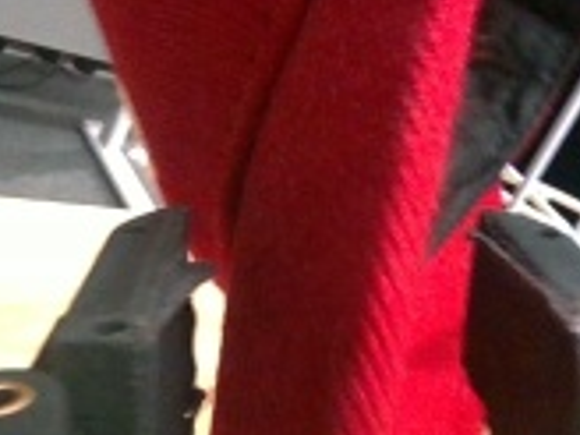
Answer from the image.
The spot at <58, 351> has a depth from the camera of 73 mm.
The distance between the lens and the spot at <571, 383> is 76 mm.
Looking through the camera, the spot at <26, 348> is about 386 mm away.
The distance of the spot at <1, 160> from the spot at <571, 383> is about 1678 mm.
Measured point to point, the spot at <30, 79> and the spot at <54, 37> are 396 mm apart.
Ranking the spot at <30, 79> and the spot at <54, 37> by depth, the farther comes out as the spot at <30, 79>.
